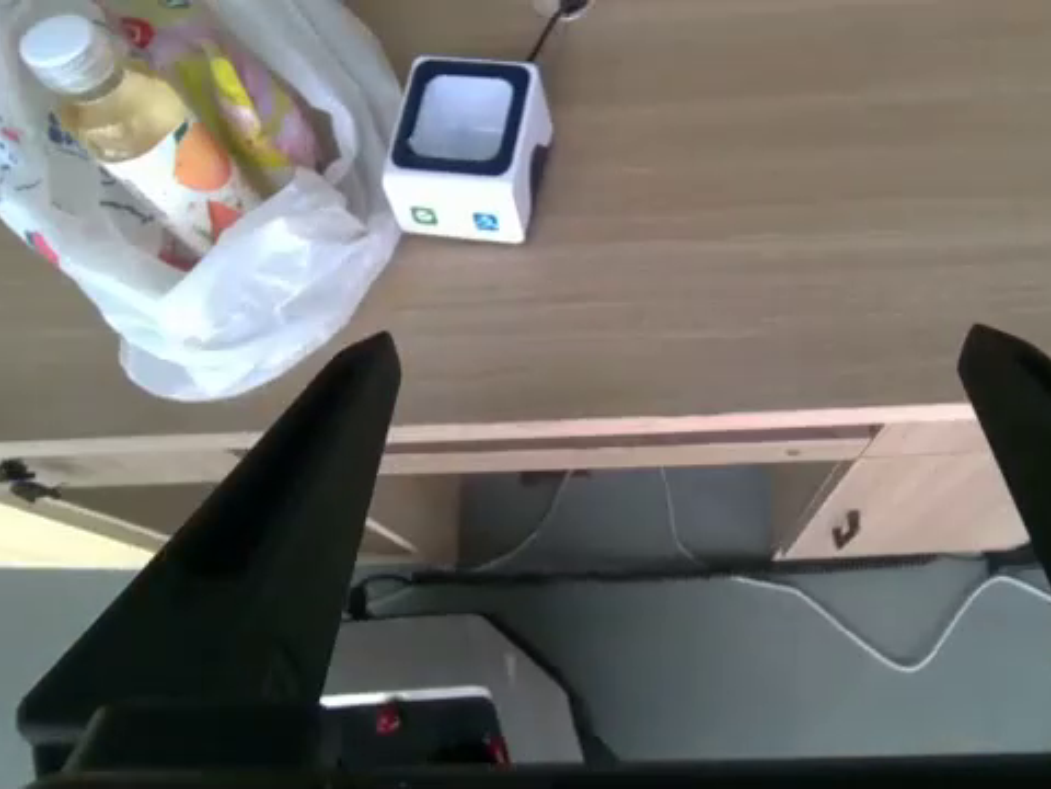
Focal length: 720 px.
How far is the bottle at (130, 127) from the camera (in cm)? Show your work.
Actual size ≈ 6.0 cm
Edges: (97, 161), (170, 88)
Size in pixels = √((170 - 97)² + (161 - 88)²) = 103 px
Distance = focal length · actual size / size in pixels = 720 · 6.0 / 103 = 41.9 cm
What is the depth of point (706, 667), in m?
1.04
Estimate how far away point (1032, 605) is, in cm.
105.5
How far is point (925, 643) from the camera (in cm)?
104.0
